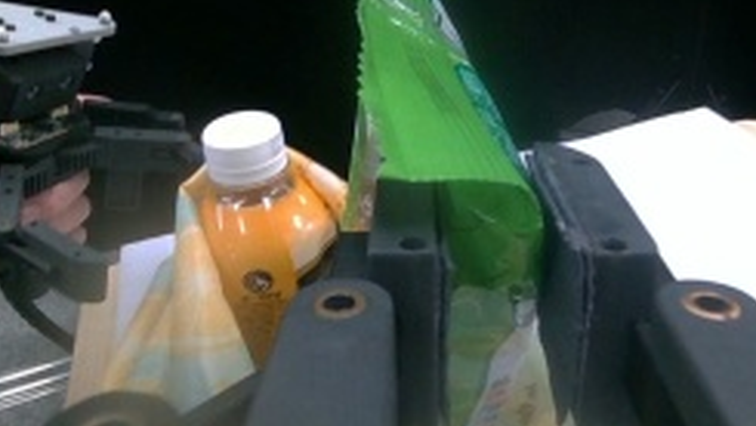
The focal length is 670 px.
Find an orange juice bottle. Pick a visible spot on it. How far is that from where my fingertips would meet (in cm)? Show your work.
Where the fingertips would meet: at (477, 195), depth ≈ 11.2 cm
Orange juice bottle: at (263, 214), depth ≈ 25.8 cm
Ahead = object depth - fingertip depth = 25.8 - 11.2 = 14.6 cm
Right of the fingertips ≈ -7.1 cm
Down from the fingertips ≈ 1.6 cm
Straight-line distance = sqrt(ahead^2 + right^2 + down^2) = sqrt(14.6^2 + (-7.1)^2 + 1.6^2) = 16.3 cm
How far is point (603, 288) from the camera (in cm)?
7.7
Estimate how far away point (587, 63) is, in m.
1.539
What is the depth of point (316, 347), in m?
0.064
